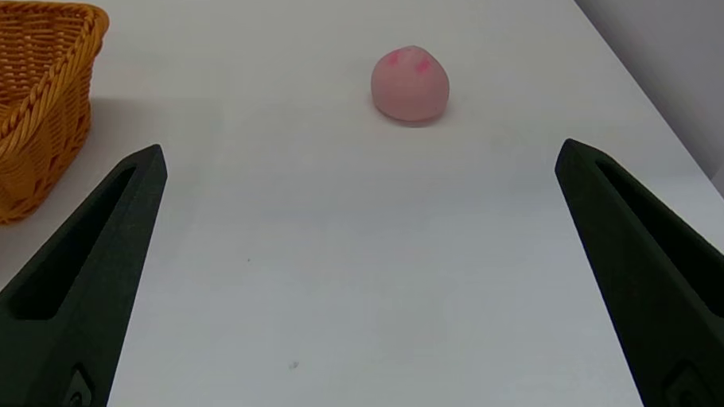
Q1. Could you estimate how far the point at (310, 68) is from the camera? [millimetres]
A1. 452 mm.

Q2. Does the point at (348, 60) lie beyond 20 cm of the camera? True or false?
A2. True.

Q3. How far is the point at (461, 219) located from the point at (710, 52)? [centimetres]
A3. 24.6 cm.

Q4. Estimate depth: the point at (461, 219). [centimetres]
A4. 33.3 cm.

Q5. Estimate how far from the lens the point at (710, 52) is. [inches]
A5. 16.0 in.

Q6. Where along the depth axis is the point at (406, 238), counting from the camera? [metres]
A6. 0.320 m.

